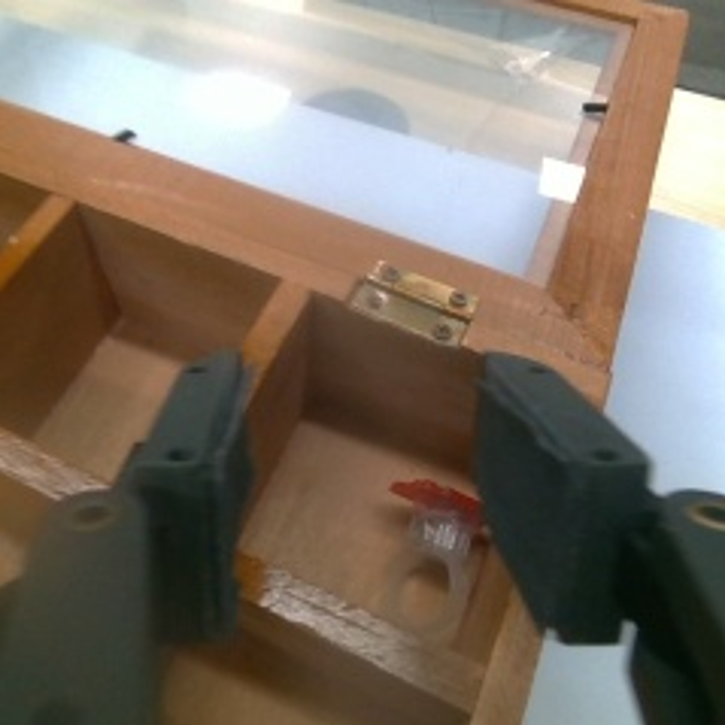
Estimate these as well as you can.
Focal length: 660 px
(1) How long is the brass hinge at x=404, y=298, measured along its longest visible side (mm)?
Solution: 25 millimeters
